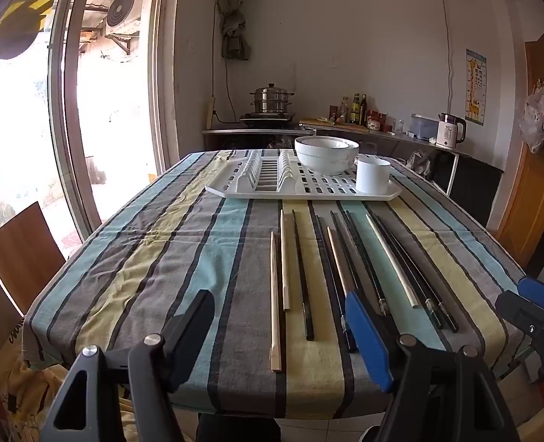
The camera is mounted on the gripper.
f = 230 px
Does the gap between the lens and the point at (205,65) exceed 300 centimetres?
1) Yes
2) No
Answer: 2
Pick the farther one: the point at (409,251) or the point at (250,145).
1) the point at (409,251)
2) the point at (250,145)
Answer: 2
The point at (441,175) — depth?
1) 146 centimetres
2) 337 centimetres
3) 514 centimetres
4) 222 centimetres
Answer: 1
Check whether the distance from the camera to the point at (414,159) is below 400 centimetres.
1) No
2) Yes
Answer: 2
